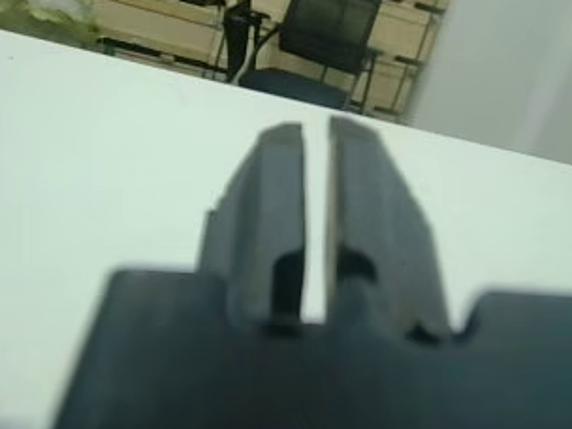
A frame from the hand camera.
> I need to know if the spot at pixel <222, 44> is closer than 100 cm to the camera.
No.
> What is the depth value of the spot at pixel <435, 192>?
49.9 cm.
> Tell me the distance from the viewpoint to the spot at pixel <303, 87>.
232.2 cm.
> Report the point-to-point distance between the spot at pixel <435, 192> and the spot at pixel <96, 192>.
29.8 cm.
